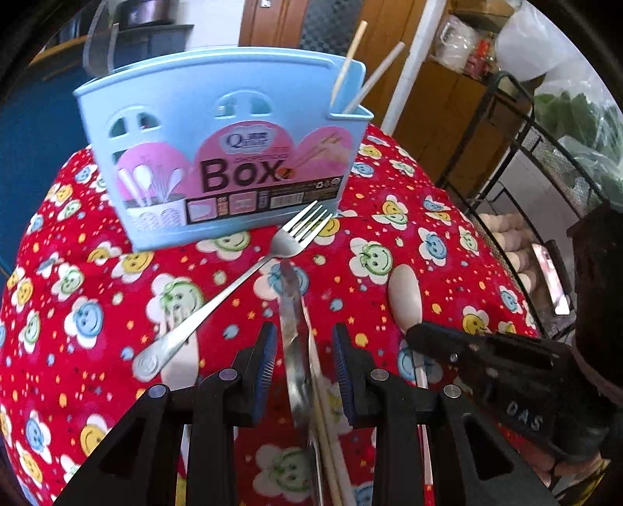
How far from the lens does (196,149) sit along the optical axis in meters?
0.110

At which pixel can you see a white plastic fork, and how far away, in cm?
(175, 362), 12.0 cm

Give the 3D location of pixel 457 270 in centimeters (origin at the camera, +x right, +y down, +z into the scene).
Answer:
(14.6, 0.4, 20.0)

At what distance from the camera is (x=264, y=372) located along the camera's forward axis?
8.5 cm

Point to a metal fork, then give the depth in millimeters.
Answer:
(233,288), 149 millimeters

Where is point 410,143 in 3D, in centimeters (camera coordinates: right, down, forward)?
(50.3, -59.7, 97.4)

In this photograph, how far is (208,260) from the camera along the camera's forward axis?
0.498 ft

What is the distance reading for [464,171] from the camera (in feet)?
2.089

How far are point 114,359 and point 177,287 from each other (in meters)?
0.068

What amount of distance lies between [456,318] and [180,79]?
24.5 centimetres

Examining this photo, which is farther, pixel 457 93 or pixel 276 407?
pixel 457 93

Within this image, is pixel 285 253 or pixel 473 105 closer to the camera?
pixel 285 253

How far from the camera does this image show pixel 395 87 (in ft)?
3.266

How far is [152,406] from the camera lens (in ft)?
0.179

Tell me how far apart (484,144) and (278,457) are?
873 millimetres

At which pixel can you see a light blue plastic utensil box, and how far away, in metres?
(218, 155), 0.119 metres

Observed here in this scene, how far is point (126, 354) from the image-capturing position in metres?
0.113

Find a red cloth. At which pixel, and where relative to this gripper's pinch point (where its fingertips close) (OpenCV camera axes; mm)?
[409,241], offset (91, -57, 70)

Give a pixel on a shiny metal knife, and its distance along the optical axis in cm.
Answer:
(294, 342), 14.0 cm

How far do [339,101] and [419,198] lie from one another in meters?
0.167

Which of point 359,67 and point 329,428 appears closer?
point 329,428

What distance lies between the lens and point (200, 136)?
10.5cm
